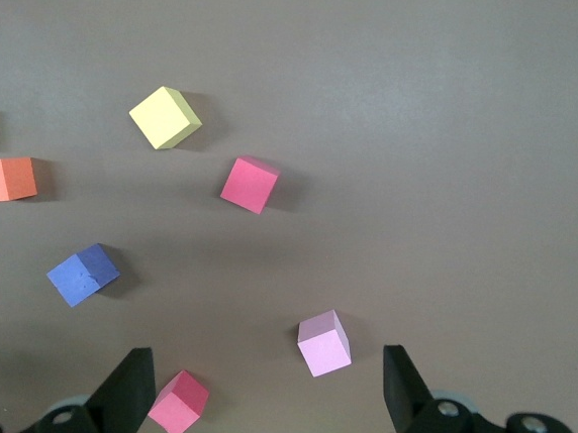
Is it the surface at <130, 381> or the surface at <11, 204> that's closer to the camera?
surface at <130, 381>

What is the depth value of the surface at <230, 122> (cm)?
56.7

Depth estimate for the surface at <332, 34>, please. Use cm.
53.2

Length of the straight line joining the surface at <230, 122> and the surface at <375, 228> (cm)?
26.4

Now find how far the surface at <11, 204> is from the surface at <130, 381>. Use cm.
62.6

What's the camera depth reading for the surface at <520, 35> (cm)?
51.3

